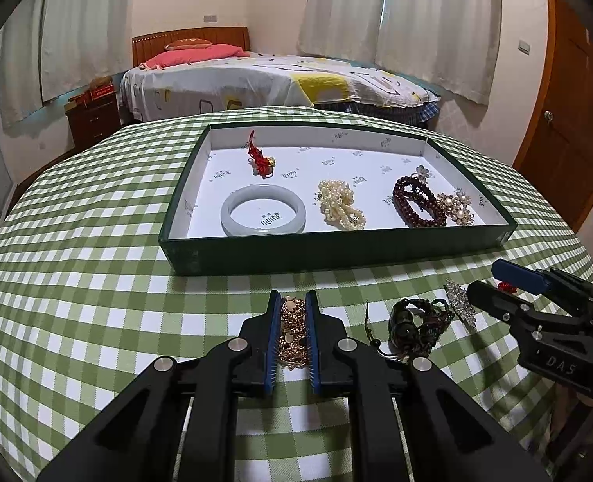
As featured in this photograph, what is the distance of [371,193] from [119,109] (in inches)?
93.32

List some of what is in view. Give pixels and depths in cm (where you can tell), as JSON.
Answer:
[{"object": "green tray", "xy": [332, 253], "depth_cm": 15.4}, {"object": "table", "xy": [78, 261]}, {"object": "red knot charm", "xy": [259, 155], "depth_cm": 25.0}, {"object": "nightstand", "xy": [92, 116]}, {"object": "bed", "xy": [274, 81], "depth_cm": 50.9}, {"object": "crystal brooch", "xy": [459, 306], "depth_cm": 14.3}]

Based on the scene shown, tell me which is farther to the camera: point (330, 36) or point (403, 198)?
point (330, 36)

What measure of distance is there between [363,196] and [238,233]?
131 millimetres

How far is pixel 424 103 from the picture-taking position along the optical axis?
45.95 inches

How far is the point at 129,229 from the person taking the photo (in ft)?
0.576

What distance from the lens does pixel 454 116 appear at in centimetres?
128.0

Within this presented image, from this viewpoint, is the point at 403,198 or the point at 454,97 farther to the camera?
the point at 454,97

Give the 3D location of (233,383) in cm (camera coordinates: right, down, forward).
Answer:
(-1.9, 4.2, 6.1)

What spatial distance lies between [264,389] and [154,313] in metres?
0.104

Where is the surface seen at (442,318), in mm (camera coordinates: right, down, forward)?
(95, 51, 130)

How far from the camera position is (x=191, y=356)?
114 millimetres

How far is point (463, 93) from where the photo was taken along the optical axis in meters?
1.099

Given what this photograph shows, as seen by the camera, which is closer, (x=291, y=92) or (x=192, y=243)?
(x=192, y=243)

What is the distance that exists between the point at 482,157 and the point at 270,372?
25.73 inches

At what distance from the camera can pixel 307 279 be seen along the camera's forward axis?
0.159m

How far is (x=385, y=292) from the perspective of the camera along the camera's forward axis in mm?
156

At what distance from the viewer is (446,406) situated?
0.046 metres
